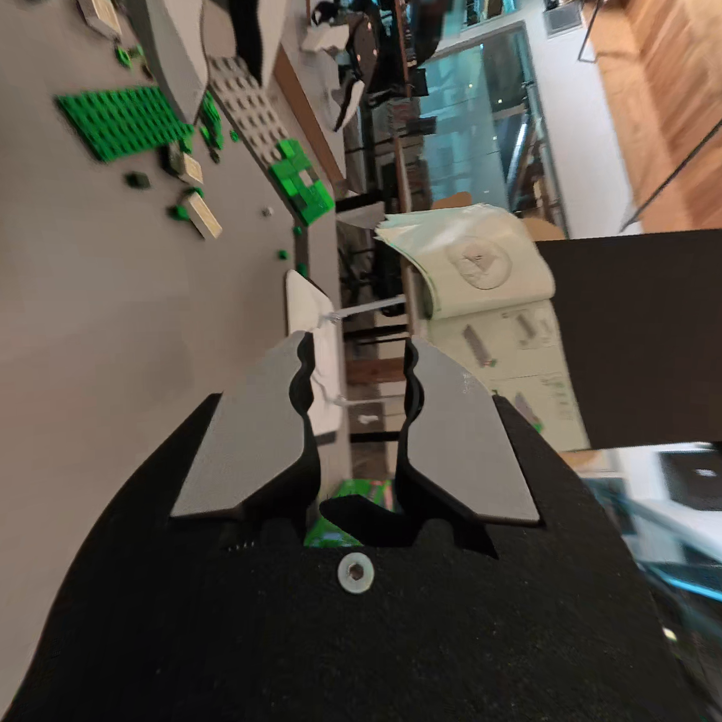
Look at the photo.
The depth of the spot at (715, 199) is 287.8 centimetres.
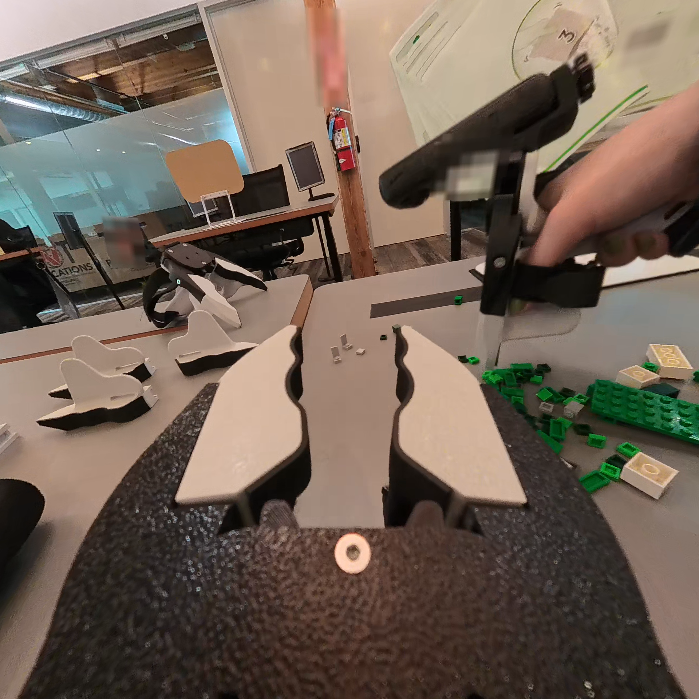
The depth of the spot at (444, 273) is 50.6 centimetres.
